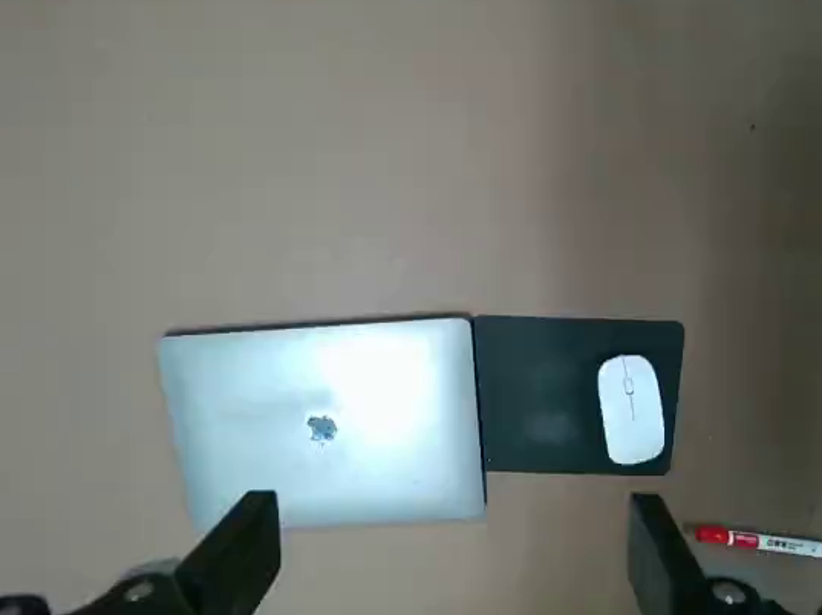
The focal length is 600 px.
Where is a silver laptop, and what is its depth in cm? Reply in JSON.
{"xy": [349, 419], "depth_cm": 58.4}
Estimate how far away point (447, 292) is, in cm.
57.2
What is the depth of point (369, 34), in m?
0.523
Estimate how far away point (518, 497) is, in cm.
61.6
